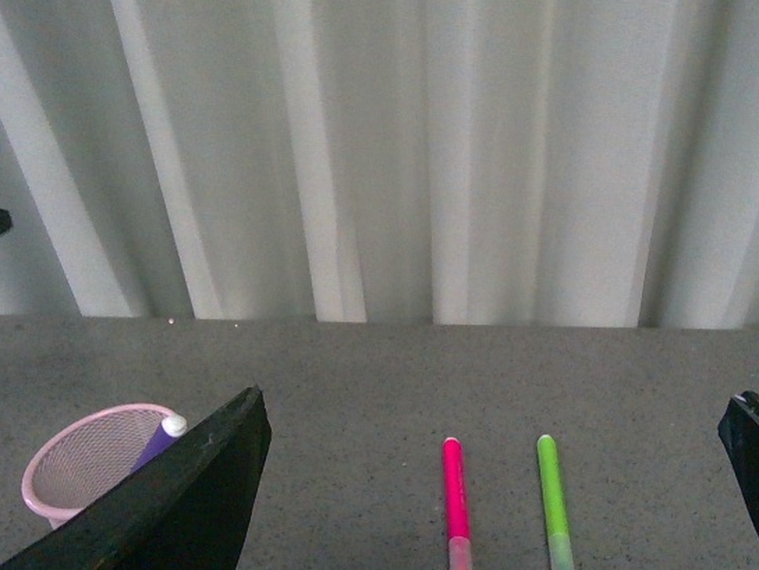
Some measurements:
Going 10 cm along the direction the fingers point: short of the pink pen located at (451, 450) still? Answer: Yep.
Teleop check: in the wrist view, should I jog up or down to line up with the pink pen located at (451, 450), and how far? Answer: Offset is 28.5 cm down.
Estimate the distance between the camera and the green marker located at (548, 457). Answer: Maybe 45.8 cm.
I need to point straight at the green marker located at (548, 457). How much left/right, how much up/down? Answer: Just 7.9 cm right and 28.5 cm down.
